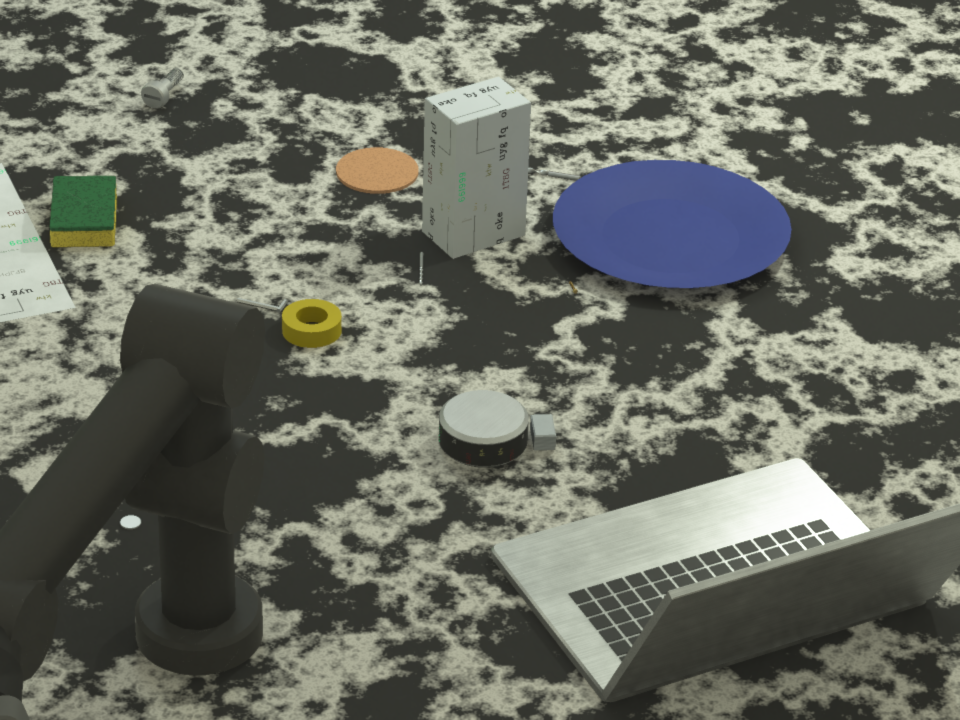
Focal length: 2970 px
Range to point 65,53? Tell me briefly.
Along the camera's viewing axis, point 65,53 is 3.43 m out.
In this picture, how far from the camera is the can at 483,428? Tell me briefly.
The scene depth at the can at 483,428 is 2.80 m.
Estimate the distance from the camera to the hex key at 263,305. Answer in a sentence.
The hex key at 263,305 has a depth from the camera of 3.01 m.
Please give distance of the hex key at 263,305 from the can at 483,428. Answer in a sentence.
The segment joining the hex key at 263,305 and the can at 483,428 has a length of 0.33 m.
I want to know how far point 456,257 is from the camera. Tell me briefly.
Point 456,257 appears at a camera distance of 3.10 m.
